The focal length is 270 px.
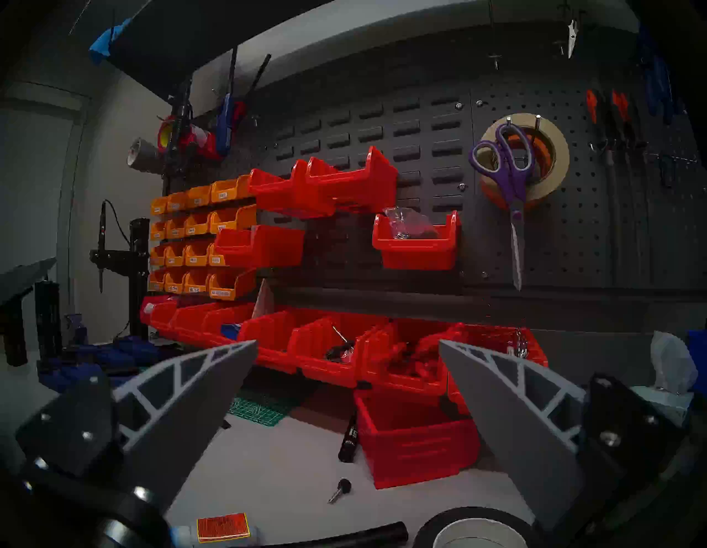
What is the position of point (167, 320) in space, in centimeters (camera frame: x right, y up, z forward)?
(-41.0, -11.1, 56.9)

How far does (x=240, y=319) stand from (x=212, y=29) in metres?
0.793

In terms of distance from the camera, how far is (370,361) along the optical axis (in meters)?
0.336

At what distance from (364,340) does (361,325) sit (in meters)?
0.140

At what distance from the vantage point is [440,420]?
0.359 metres

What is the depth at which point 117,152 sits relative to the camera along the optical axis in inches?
51.40

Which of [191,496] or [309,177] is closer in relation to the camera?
[191,496]

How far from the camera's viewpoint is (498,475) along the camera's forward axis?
0.277 meters

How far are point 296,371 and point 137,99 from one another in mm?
1773

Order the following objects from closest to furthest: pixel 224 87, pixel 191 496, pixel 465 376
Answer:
pixel 465 376, pixel 191 496, pixel 224 87

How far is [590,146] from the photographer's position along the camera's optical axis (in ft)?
1.157

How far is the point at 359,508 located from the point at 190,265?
0.644 m

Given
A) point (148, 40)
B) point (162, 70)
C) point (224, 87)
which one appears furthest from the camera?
point (224, 87)

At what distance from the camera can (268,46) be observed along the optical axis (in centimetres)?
80.3

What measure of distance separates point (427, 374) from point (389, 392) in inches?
2.16

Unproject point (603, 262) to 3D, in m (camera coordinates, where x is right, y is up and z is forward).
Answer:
(0.393, 0.014, 0.353)

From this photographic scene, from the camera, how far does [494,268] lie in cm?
43.0

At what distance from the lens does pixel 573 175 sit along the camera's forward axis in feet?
1.218

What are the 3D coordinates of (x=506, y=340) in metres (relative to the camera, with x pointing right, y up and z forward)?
(0.237, -0.103, 0.382)

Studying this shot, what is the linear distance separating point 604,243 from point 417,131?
0.370 metres

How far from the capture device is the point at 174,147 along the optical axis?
0.586 m

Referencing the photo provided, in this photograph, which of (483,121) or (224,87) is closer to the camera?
(483,121)

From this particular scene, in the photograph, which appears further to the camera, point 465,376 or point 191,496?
point 191,496
